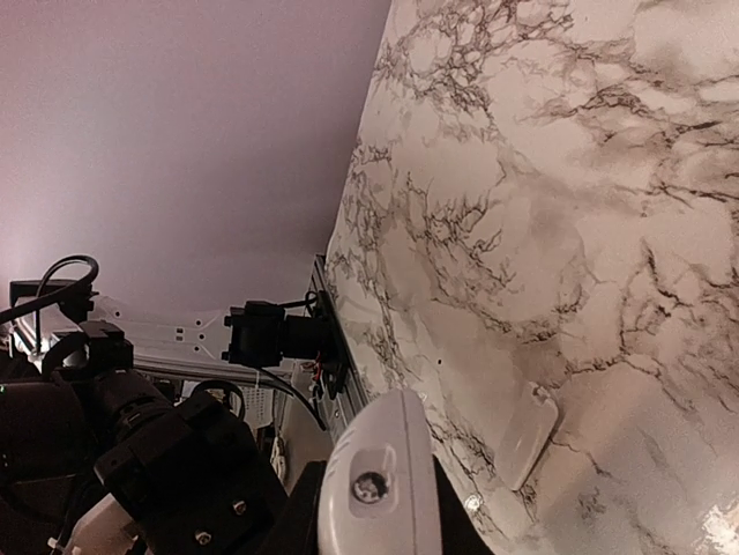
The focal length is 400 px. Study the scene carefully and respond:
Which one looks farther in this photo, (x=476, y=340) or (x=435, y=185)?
(x=435, y=185)

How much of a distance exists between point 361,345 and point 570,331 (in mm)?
296

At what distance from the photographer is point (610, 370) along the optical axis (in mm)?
143

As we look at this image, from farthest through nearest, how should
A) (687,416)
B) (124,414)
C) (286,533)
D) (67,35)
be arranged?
(67,35)
(124,414)
(687,416)
(286,533)

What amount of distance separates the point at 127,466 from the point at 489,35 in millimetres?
346

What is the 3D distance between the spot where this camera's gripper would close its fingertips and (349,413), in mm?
383

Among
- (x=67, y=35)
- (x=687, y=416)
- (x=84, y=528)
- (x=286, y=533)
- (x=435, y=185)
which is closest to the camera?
(x=286, y=533)

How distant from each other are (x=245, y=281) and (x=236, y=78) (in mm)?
368

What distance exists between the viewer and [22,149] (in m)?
0.516

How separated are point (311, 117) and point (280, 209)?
0.169 meters

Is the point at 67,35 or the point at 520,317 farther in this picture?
the point at 67,35

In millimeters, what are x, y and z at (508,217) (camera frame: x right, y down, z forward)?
(89, -34, 226)

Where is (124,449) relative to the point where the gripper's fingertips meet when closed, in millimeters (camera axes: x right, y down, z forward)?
(-96, 18, 35)

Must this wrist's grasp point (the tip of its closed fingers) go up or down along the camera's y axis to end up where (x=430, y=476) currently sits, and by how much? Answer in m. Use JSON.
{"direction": "up", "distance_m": 0.020}

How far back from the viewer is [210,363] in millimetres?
787

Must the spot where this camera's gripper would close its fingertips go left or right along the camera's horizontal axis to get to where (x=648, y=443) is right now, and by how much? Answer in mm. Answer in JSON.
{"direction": "right", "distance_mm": 109}

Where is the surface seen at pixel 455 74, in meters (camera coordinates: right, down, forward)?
(0.082, -0.172, 0.307)

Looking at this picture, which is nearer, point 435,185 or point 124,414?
point 124,414

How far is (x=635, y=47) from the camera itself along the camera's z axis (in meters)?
0.134

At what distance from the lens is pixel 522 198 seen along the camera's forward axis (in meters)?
0.216

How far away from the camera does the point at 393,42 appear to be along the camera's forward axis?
1.584 ft

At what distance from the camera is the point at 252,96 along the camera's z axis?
0.589 metres

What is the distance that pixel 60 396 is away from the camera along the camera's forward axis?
0.539 feet

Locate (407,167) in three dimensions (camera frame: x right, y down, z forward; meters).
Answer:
(0.047, -0.107, 0.386)

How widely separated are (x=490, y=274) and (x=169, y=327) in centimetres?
39.8

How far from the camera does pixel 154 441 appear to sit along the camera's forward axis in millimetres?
135

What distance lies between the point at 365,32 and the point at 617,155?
0.563 metres
